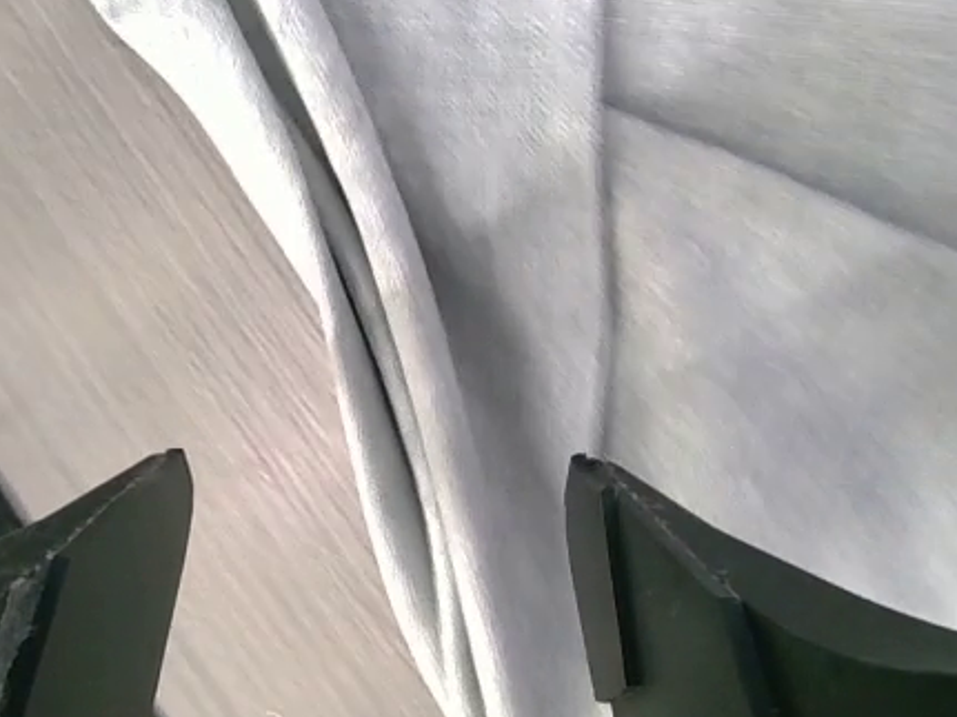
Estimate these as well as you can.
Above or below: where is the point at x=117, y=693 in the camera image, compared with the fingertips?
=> In the camera image, the point at x=117, y=693 is below the fingertips.
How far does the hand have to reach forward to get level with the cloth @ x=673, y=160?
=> I'd say 5.5 cm.
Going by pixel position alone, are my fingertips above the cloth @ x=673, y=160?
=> No.
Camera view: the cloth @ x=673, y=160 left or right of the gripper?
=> I'm going with right.
